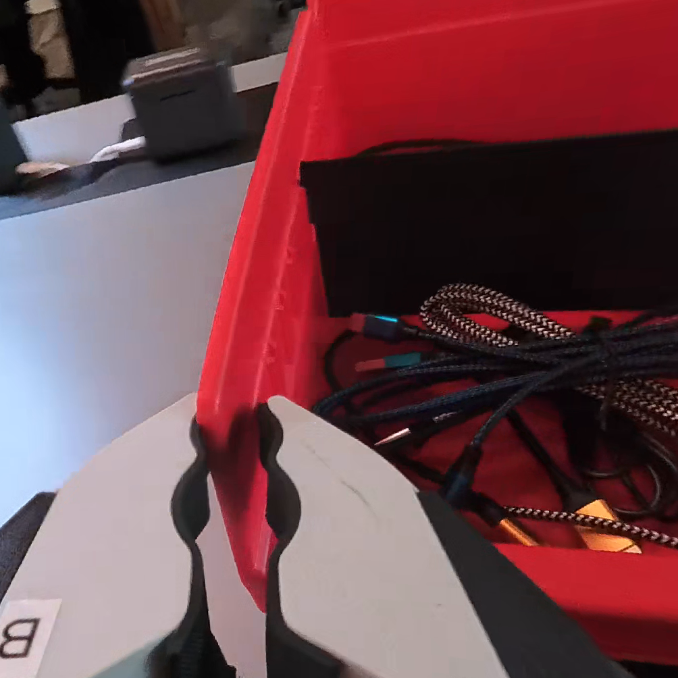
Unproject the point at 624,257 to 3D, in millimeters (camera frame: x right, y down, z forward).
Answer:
(106, -26, 245)

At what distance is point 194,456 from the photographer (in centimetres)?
10.4

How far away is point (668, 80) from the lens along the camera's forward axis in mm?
331

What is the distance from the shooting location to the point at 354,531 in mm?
90

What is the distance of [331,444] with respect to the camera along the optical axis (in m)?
0.115

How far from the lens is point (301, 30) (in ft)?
0.884

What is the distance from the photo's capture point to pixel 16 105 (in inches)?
88.37

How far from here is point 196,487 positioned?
99 mm

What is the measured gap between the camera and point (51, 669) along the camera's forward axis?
56mm

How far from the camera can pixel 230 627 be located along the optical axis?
171 millimetres

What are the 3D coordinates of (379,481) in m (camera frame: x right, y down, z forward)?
(0.007, 0.029, 0.105)

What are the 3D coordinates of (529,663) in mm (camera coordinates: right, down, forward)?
(24, 42, 68)
